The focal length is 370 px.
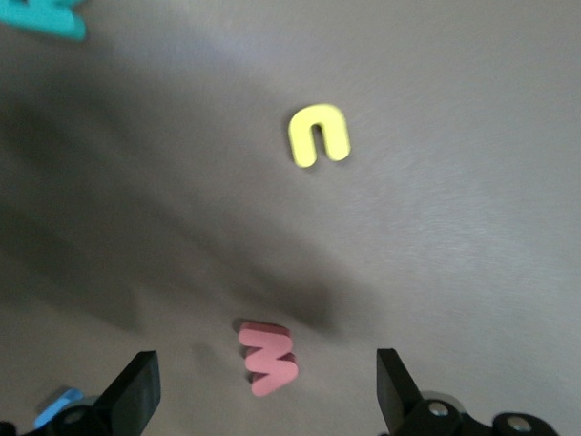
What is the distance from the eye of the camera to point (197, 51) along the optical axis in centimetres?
15.8

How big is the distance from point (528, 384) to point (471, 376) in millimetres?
30

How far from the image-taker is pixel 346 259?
174mm

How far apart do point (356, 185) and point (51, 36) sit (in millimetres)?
146

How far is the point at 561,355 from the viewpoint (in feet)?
0.597

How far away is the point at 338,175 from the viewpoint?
16.7 centimetres

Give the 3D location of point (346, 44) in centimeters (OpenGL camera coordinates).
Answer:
(2.4, 7.4, -15.8)

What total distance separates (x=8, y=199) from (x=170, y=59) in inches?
3.90

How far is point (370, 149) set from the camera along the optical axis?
0.542 feet

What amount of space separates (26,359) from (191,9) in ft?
0.606

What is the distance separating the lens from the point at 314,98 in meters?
0.161

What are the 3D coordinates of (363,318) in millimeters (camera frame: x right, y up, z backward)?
(35, -49, -179)

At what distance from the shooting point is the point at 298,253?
0.173m

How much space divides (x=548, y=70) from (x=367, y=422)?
0.187 m

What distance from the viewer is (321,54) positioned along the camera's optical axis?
0.520 ft

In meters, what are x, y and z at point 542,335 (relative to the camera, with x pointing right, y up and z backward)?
(0.125, -0.058, -0.180)

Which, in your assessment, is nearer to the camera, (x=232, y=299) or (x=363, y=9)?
(x=363, y=9)

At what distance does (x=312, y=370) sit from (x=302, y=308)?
0.034 m

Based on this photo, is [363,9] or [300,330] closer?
[363,9]

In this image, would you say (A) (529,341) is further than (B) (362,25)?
Yes

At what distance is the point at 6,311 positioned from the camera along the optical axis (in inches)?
7.04
